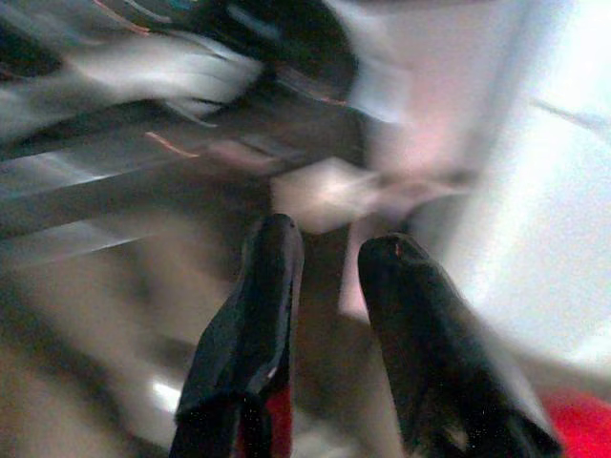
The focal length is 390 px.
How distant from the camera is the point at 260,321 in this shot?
0.064m

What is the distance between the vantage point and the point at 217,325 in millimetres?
65

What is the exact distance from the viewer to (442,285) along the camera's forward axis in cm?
7.3

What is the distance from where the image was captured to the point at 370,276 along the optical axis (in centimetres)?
8.9

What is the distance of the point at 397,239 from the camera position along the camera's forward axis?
0.094 m
